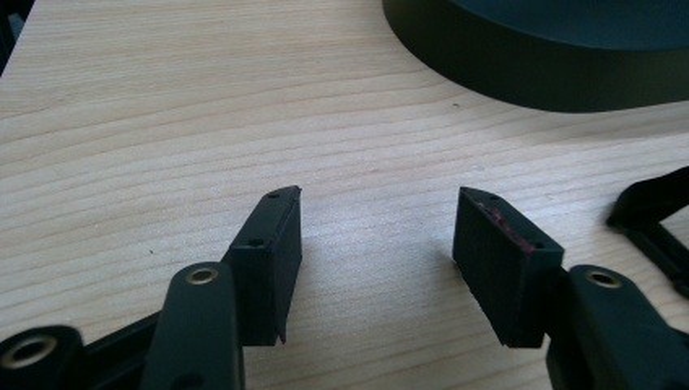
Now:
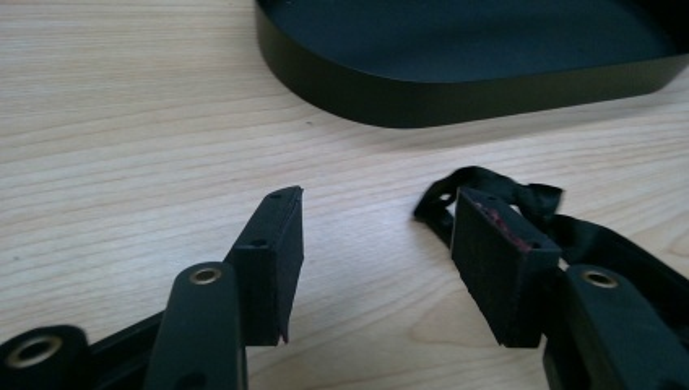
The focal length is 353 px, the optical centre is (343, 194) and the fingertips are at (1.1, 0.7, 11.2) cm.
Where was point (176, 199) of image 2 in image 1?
[311, 191]
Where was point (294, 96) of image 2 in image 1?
[434, 73]
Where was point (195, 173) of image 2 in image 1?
[330, 161]
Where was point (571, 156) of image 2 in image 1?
out of view
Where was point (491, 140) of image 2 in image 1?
out of view
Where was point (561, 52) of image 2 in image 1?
out of view
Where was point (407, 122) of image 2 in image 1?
[578, 104]
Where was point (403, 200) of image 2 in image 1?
[587, 204]
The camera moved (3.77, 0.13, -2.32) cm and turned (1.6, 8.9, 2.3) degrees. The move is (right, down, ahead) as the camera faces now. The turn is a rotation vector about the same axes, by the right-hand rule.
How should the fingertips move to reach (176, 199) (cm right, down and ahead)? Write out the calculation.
Match in image 1: (311, 191)
Lens distortion: small
With the camera's turn undone = (311, 191) rotated by (-1.6, -8.9, -2.3) degrees = (255, 203)
Disparity in x = 255 - 176 = 79 px
Pixels from centre = 255 - 343 = -88 px
Depth = (focal length · move right - pixels from centre · move ahead) / disparity = (353 · 3.77 - (-88) · (-2.32)) / 79 = (1330.81 - 204.16) / 79 = 1126.65 / 79 = 14.3 cm
Right of the camera = (x - centre x) · depth / focal length = (176 - 343) · 14.3 / 353 = -6.8 cm
Down from the camera = (y - centre y) · depth / focal length = (199 - 194) · 14.3 / 353 = 0.2 cm
From the fingertips = (right, down, depth) - fingertips = (-6.8, 0.2, 14.3) - (1.1, 0.7, 11.2) = (-7.9, -0.5, 3.1) cm
Is that point where the fingertips would close? no
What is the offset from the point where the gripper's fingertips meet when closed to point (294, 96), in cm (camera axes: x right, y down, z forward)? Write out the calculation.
Match in image 1: (434, 73)
Lens distortion: small
With the camera's turn undone = (434, 73) rotated by (-1.6, -8.9, -2.3) degrees = (372, 85)
Disparity in x = 372 - 294 = 78 px
Pixels from centre = 372 - 343 = 29 px
Depth = (focal length · move right - pixels from centre · move ahead) / disparity = (353 · 3.77 - 29 · (-2.32)) / 78 = (1330.81 - (-67.28)) / 78 = 1398.09 / 78 = 17.9 cm
Right of the camera = (x - centre x) · depth / focal length = (294 - 343) · 17.9 / 353 = -2.5 cm
Down from the camera = (y - centre y) · depth / focal length = (96 - 194) · 17.9 / 353 = -5.0 cm
From the fingertips = (right, down, depth) - fingertips = (-2.5, -5.0, 17.9) - (1.1, 0.7, 11.2) = (-3.6, -5.7, 6.7) cm
Is that point where the fingertips would close? no
